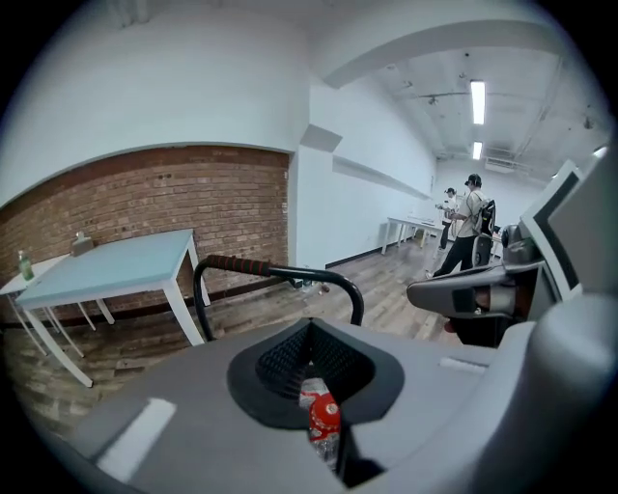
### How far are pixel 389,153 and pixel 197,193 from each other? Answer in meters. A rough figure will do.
About 2.74 meters apart.

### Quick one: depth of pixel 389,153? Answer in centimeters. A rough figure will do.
200 centimeters, roughly.

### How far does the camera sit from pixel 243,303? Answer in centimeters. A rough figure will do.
129 centimeters or so.

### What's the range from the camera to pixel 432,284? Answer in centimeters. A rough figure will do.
11 centimeters or so.

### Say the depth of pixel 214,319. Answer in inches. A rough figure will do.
Close to 41 inches.

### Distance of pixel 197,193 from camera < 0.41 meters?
nope

